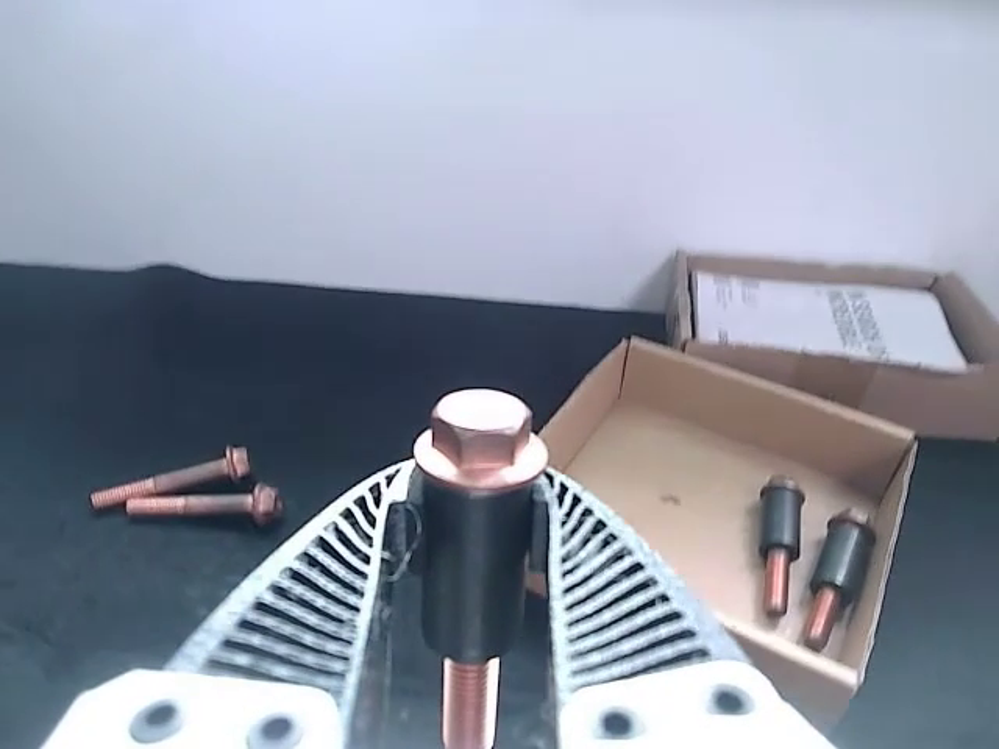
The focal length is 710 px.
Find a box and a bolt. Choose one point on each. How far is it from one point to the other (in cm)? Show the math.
Box: at (671, 436), depth ≈ 40.4 cm
Bolt: at (230, 467), depth ≈ 37.1 cm
Gap in the image plane ≈ 23.9 cm
Depth gap = 40.4 - 37.1 = 3.3 cm
Total distance = sqrt(gap in the image plane^2 + depth gap^2) = sqrt(23.9^2 + 3.3^2) = 24.1 cm
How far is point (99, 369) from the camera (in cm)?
47.0
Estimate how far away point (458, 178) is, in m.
0.460
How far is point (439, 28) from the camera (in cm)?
40.6
